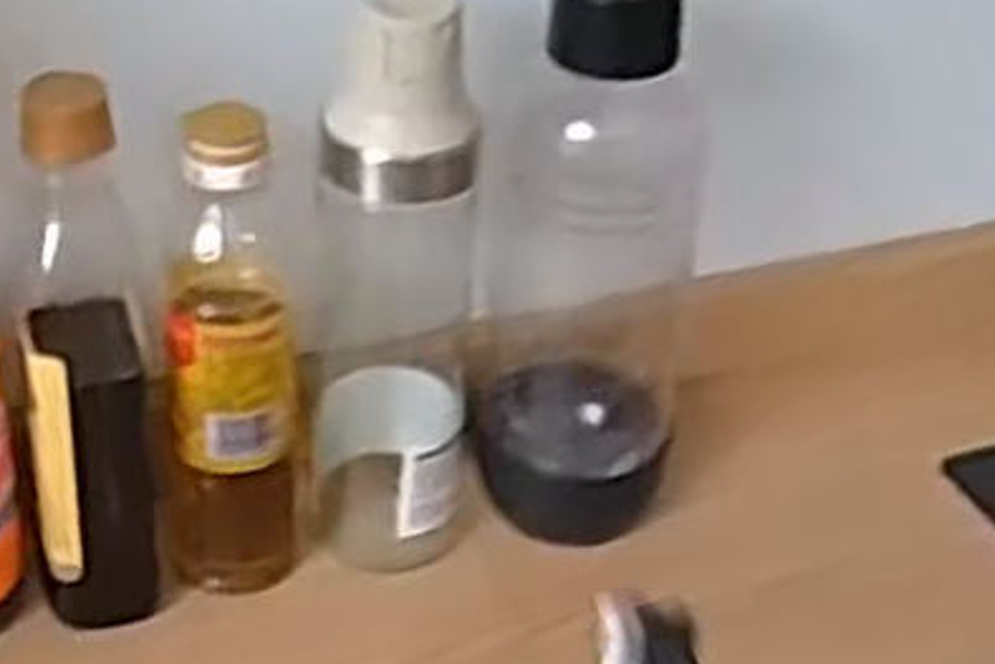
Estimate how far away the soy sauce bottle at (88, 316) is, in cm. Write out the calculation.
Edge pixels: (60, 69), (102, 630)
Real span ≈ 23.3 cm
Apparent span = √((102 - 60)² + (630 - 69)²) = 563 px
Focal length ≈ 1810 px
Distance from the camera = focal length · real span / apparent span = 1810 · 23.3 / 563 = 74.9 cm
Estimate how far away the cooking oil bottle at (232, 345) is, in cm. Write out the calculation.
Edge pixels: (219, 100), (244, 593)
Real span ≈ 20.8 cm
Apparent span = √((244 - 219)² + (593 - 100)²) = 494 px
Distance from the camera = focal length · real span / apparent span = 1810 · 20.8 / 494 = 76.2 cm
